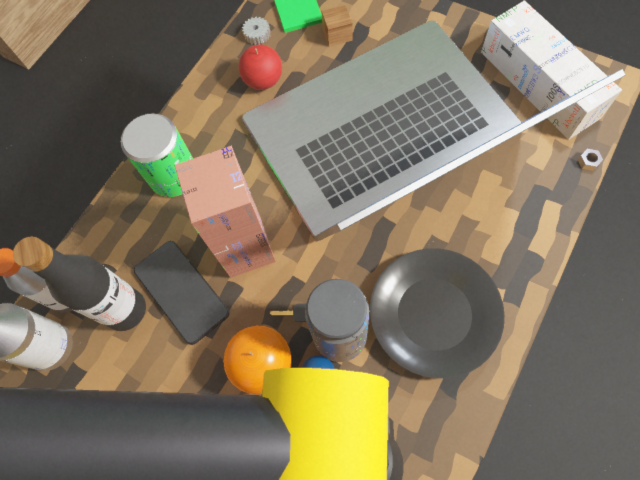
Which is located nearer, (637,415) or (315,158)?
(315,158)

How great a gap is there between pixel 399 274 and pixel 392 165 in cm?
16.4

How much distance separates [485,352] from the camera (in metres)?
0.66

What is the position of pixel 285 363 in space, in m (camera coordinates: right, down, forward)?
(-0.041, 0.146, 0.638)

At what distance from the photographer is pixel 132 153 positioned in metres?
0.69

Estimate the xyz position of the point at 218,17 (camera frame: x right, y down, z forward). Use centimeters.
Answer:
(-33.7, -74.0, 178.8)

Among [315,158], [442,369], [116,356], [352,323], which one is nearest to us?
[352,323]

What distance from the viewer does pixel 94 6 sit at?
1839 mm

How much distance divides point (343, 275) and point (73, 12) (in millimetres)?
1601

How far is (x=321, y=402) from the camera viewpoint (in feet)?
1.03

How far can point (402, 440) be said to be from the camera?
0.65 metres

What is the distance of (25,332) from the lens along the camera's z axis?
616 millimetres

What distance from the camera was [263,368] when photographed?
0.62 metres

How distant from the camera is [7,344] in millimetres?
603

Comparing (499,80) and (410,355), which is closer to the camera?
(410,355)

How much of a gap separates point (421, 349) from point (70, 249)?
1.667 feet

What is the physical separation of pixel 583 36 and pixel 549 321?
926 millimetres
